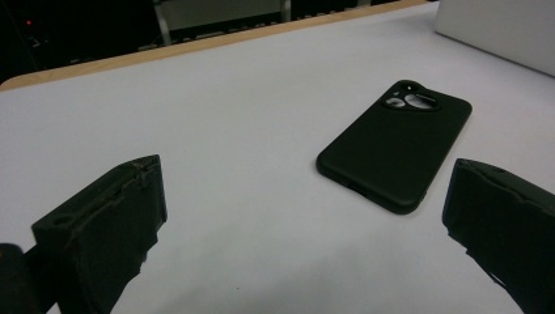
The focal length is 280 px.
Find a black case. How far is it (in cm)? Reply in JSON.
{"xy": [395, 143], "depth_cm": 22.4}
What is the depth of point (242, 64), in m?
0.35
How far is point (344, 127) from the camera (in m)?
0.26
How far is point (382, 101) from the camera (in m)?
0.27
